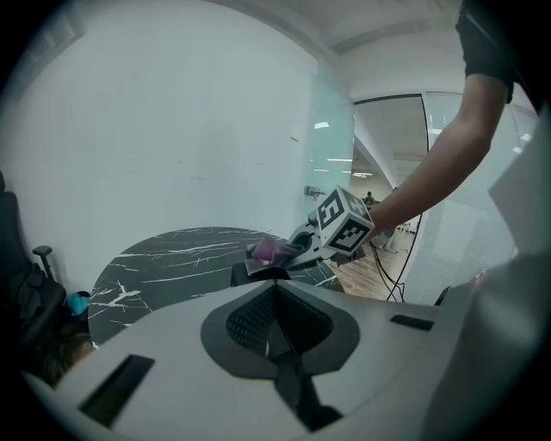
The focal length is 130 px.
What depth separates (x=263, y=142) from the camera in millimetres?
818

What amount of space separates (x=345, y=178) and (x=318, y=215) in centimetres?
155.7

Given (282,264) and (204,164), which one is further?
(204,164)

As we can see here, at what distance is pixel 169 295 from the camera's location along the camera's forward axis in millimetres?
235

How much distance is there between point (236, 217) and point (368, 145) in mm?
2963

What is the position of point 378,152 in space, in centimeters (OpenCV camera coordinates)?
(256.1, -166.9, 253.3)

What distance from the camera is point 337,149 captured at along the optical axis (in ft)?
4.107

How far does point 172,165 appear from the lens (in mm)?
557

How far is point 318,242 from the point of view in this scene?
9.22 inches

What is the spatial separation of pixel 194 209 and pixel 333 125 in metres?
1.500

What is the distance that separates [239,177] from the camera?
794mm

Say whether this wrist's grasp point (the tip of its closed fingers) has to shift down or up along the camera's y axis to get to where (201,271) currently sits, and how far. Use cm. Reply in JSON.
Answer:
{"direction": "down", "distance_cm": 11.0}

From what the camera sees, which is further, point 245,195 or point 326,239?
point 245,195

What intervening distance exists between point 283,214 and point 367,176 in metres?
4.644

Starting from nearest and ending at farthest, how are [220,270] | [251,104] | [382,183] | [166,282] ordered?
[166,282] < [220,270] < [251,104] < [382,183]

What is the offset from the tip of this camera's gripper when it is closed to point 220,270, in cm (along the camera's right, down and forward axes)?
(-18.3, 11.1, 27.2)

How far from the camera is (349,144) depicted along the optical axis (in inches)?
53.56

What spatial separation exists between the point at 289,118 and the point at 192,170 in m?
0.816

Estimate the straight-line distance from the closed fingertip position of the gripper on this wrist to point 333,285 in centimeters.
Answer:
36.8

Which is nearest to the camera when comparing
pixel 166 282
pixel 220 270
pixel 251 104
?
pixel 166 282

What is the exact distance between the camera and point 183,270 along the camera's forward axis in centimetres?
33.8

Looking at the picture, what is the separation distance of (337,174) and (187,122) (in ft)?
4.729

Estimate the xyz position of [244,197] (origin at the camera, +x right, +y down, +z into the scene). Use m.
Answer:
(-0.204, -0.141, 0.844)

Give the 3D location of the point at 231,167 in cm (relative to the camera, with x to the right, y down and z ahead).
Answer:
(-27.3, -31.6, 74.5)

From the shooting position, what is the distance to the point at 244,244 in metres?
0.592

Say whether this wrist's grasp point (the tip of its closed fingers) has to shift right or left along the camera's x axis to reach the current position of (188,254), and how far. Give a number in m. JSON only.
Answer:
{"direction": "left", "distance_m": 0.333}
